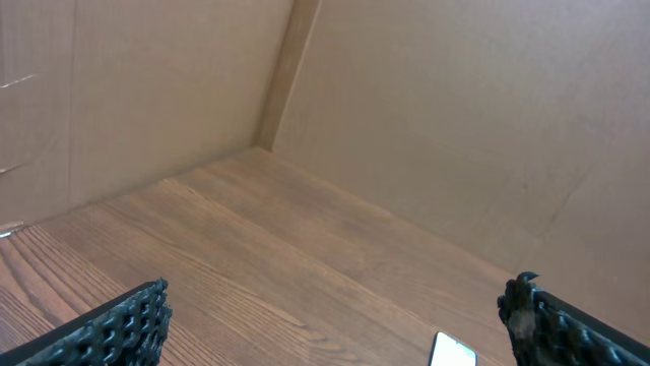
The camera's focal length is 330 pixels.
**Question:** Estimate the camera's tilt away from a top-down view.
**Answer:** 65°

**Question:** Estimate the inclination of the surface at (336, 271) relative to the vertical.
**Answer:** 90°

